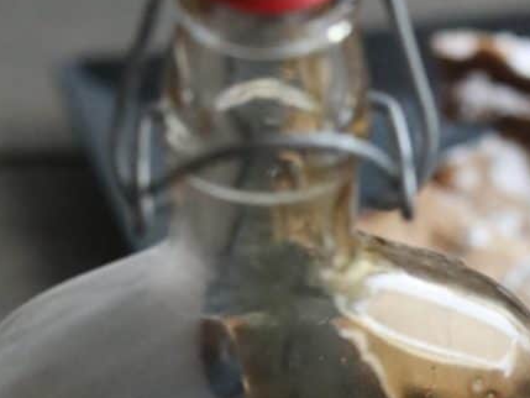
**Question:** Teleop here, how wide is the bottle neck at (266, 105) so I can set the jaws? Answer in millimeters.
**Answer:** 31 mm

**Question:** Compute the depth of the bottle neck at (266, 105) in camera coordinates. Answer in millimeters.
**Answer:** 408 mm

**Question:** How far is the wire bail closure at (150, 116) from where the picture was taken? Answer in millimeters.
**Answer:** 460 mm

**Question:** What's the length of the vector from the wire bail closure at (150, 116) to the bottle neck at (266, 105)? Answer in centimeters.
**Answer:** 6 cm

